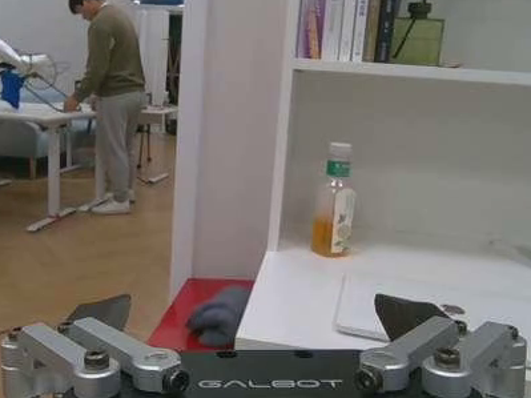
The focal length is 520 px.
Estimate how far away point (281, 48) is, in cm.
112.1
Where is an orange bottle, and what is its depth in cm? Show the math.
Pixel: (336, 200)
Edge pixels: (328, 256), (344, 143)
Apparent span = sqrt((344 - 328)^2 + (256 - 143)^2) = 114 px
Actual span ≈ 20.3 cm
Distance = focal length * actual span / apparent span = 520 * 20.3 / 114 = 92.6 cm
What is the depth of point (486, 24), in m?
1.032
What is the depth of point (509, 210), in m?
1.090
